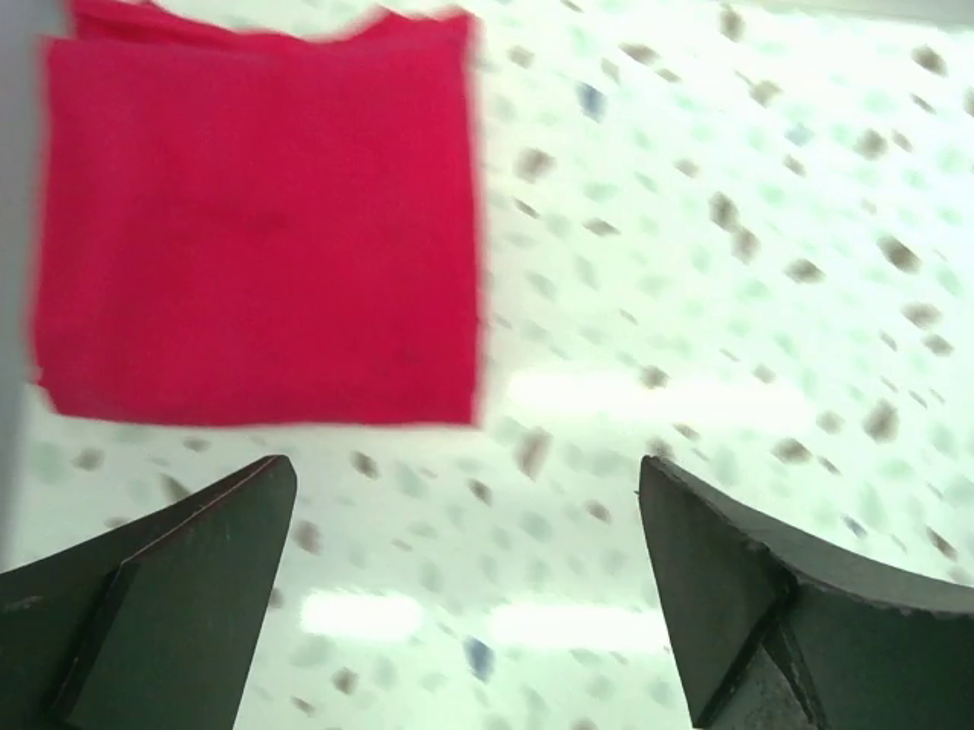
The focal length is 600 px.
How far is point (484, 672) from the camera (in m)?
0.324
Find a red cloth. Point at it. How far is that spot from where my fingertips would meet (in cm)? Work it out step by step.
Where the fingertips would meet: pixel (464, 468), depth ≈ 14.8 cm
Red cloth: pixel (259, 242), depth ≈ 31.7 cm
Forward = object depth - fingertip depth = 31.7 - 14.8 = 16.9 cm
Right of the fingertips ≈ -11.9 cm
Down from the fingertips ≈ -9.3 cm
Total distance = √(forward² + right² + down²) = √(16.9² + (-11.9)² + (-9.3)²) = 22.7 cm
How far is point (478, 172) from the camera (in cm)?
34.4
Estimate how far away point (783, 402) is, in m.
0.345
